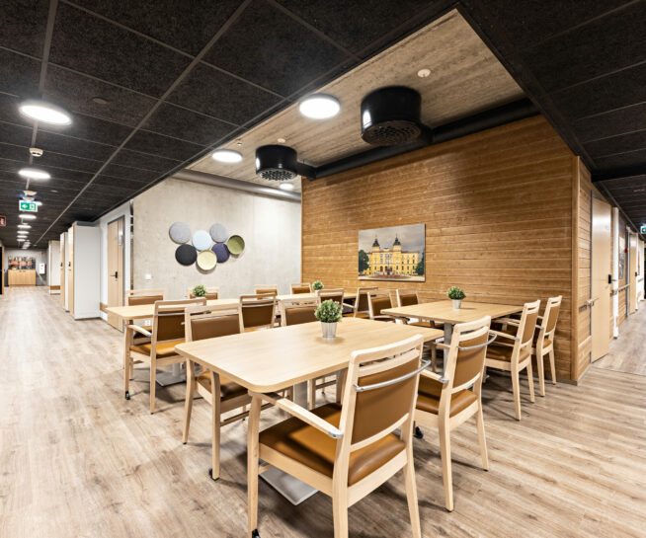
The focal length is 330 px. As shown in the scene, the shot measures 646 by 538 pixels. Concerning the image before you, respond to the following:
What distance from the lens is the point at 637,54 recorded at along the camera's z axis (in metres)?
2.01

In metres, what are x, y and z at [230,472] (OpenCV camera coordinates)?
(-0.59, 1.29, 2.12)

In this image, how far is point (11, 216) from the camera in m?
9.48

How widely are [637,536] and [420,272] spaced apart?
3.76 metres

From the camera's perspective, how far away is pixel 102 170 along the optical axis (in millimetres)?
4797

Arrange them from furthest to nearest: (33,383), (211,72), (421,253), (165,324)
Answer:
(421,253) → (33,383) → (165,324) → (211,72)

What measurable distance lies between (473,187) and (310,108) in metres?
2.44

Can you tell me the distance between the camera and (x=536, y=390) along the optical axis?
142 inches

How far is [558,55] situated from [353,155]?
4139mm

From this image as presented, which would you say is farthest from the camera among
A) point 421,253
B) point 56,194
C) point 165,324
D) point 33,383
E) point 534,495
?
point 56,194

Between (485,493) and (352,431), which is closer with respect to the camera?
(352,431)

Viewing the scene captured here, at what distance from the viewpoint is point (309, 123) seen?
472cm

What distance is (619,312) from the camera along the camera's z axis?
7.72 m

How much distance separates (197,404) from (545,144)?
476 centimetres

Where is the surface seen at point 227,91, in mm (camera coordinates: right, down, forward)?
(-748, -1394, 2623)

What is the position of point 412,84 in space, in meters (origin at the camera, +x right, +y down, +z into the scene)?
(0.98, -2.02, 3.66)

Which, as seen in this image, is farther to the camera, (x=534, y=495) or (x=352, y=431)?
(x=534, y=495)

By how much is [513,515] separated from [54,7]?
3602mm

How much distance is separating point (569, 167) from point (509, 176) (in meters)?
0.63

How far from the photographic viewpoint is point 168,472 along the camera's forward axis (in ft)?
6.93

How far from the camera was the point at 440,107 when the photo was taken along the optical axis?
422 cm

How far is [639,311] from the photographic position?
10.4 meters
